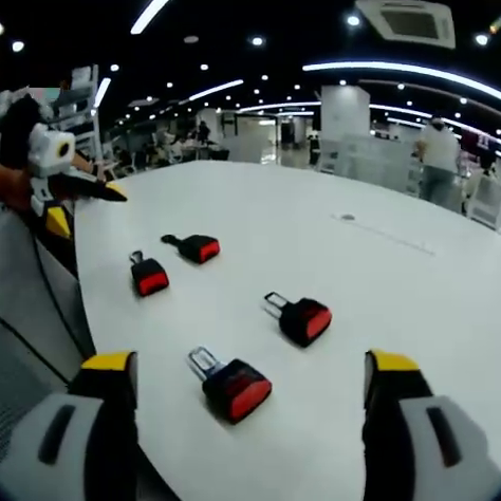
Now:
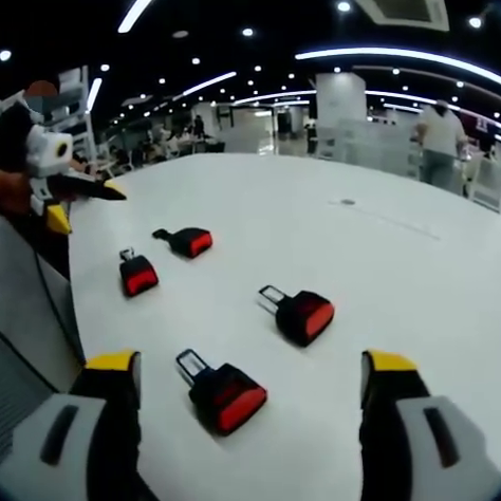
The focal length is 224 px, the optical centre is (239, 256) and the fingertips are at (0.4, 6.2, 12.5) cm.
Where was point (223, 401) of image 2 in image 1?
[233, 392]
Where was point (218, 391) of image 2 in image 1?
[228, 383]
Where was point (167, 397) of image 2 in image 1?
[179, 390]
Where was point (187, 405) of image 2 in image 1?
[199, 396]
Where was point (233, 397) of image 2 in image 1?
[242, 388]
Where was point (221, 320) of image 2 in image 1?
[229, 322]
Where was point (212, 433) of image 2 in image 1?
[222, 422]
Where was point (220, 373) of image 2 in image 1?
[230, 368]
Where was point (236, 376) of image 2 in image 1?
[245, 370]
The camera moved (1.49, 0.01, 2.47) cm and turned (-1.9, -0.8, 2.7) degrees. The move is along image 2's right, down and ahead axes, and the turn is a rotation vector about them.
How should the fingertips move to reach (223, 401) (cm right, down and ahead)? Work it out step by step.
Match in image 1: (233, 392)
Lens distortion: too large to triangulate
Estimated depth ≈ 13.7 cm
Right of the camera ≈ -1.2 cm
Down from the camera ≈ 10.5 cm
Offset = (right, down, depth) − fingertips = (-1.2, 10.5, 13.7) − (0.4, 6.2, 12.5) = (-1.6, 4.3, 1.2) cm
Would the fingertips close on that exact spot? no
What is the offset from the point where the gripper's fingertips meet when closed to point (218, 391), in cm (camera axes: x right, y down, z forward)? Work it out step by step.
Match in image 1: (228, 383)
Lens distortion: too large to triangulate
Estimated depth ≈ 14.4 cm
Right of the camera ≈ -1.6 cm
Down from the camera ≈ 10.1 cm
Offset = (right, down, depth) − fingertips = (-1.6, 10.1, 14.4) − (0.4, 6.2, 12.5) = (-2.0, 3.9, 1.9) cm
Would the fingertips close on that exact spot? no
